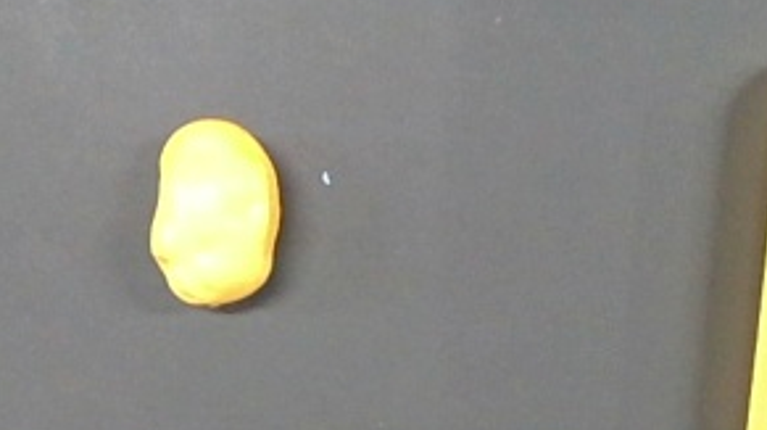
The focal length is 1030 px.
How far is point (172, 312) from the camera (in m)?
0.559
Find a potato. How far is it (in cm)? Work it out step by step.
Pixel: (217, 199)
Edges: (214, 120), (214, 304)
Size in pixels = 304 - 120 = 184 px
True size: about 9.4 cm
Distance = focal length * true size / size in pixels = 1030 * 9.4 / 184 = 52.6 cm
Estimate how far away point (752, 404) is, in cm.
53.0
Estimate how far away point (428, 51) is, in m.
0.533
